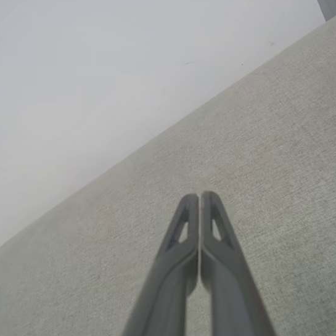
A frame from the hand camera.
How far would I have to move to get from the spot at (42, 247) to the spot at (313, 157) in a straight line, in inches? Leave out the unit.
14.9
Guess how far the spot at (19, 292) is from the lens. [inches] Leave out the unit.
15.6
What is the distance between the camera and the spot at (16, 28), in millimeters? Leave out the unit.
539
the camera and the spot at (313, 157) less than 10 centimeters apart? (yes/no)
No.
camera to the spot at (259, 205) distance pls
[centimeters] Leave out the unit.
23.2
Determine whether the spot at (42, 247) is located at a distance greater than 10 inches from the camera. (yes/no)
Yes.
